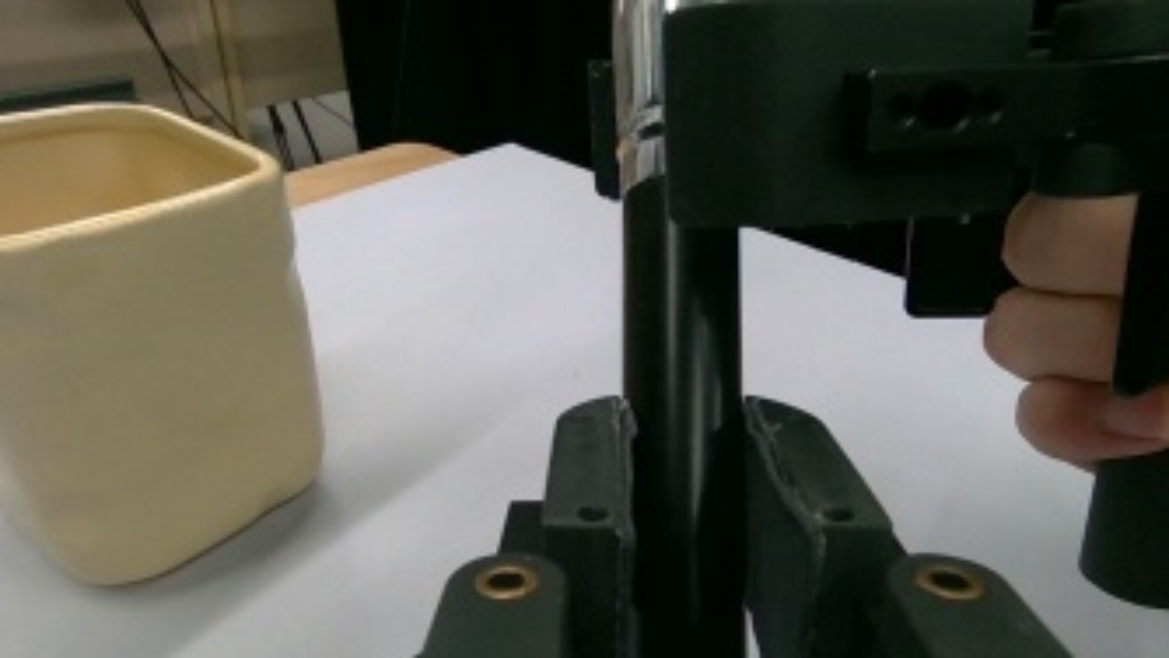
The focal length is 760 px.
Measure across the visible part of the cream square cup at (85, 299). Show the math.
Real span ≈ 13.4 cm
Edge pixels: (54, 109), (132, 579)
Apparent span = √((132 − 54)² + (579 − 109)²) = 476 px
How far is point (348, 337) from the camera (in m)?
0.340
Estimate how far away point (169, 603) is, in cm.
21.8
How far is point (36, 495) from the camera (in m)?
0.190
